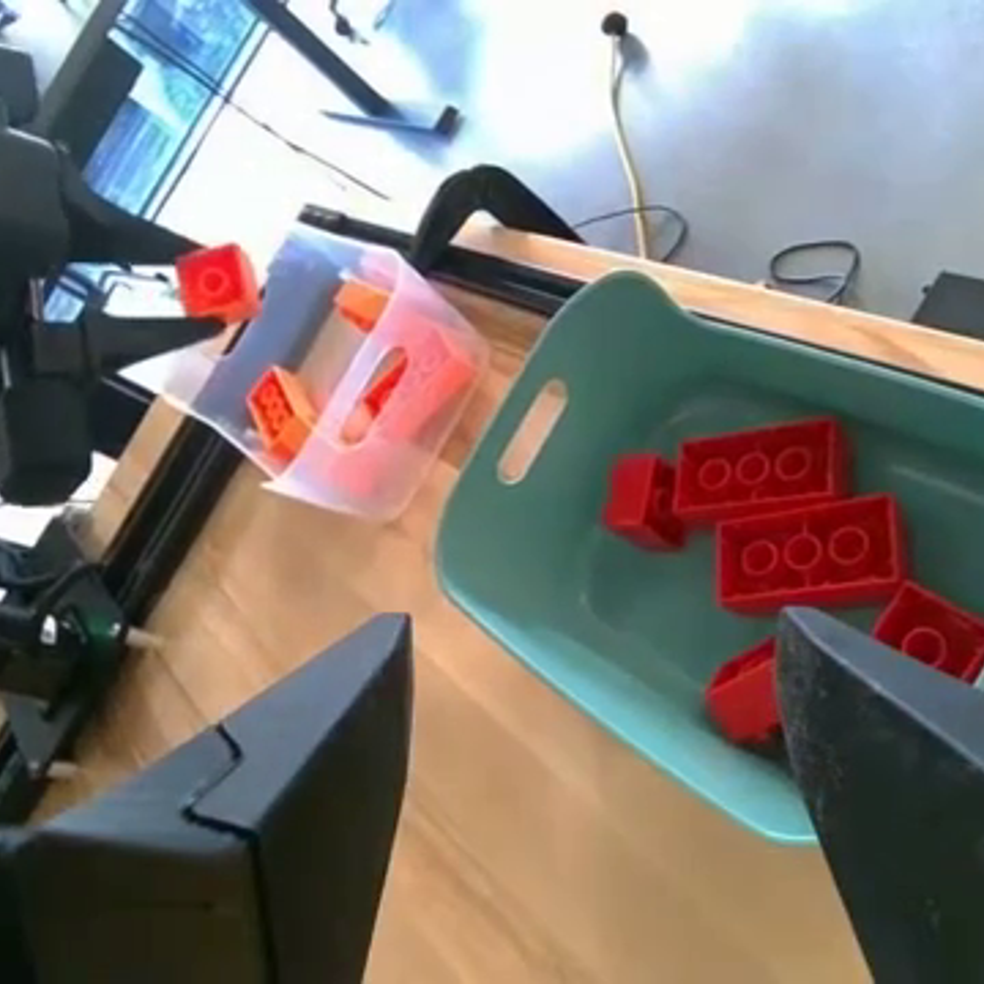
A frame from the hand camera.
In a mirrored, selfie-style preview of this shot, which way from the red block @ (815,556) is the orange block @ (220,288): left or right? Answer in JSON. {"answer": "right"}
Rotating the picture 90 degrees counterclockwise, which would sit farther left, the red block @ (815,556) or the orange block @ (220,288)? Answer in JSON. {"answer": "the orange block"}
Looking at this photo, which side of the red block @ (815,556) holds the orange block @ (220,288), right or left? Answer in JSON. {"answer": "left"}
